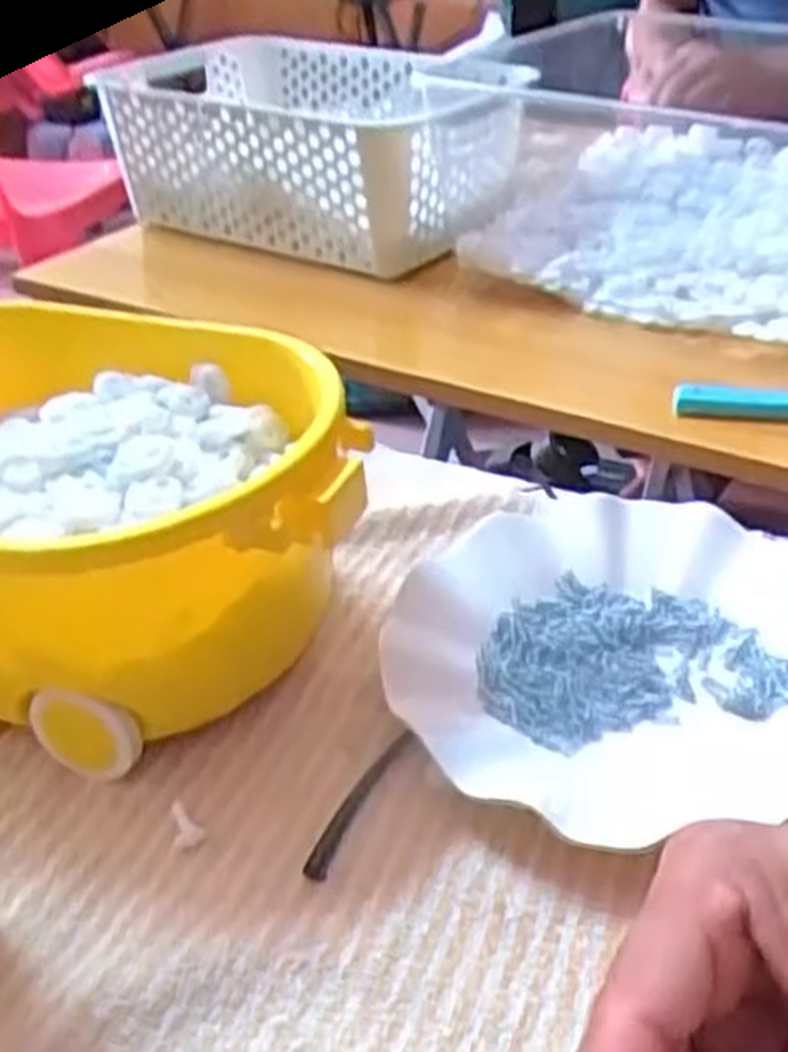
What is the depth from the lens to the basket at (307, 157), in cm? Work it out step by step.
Opposite edges: (93, 78), (513, 173)
Real size across the line of sight ≈ 33.1 cm
Size in pixels = sqrt((513 - 93)^2 + (173 - 78)^2) = 431 px
Focal length ≈ 1090 px
Distance = focal length * real size / size in pixels = 1090 * 33.1 / 431 = 83.7 cm
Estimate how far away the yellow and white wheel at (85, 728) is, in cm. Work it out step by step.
Opposite edges: (27, 710), (143, 751)
Real size across the line of sight ≈ 4.2 cm
Size in pixels = sqrt((143 - 27)^2 + (751 - 710)^2) = 123 px
Distance = focal length * real size / size in pixels = 1090 * 4.2 / 123 = 37.2 cm
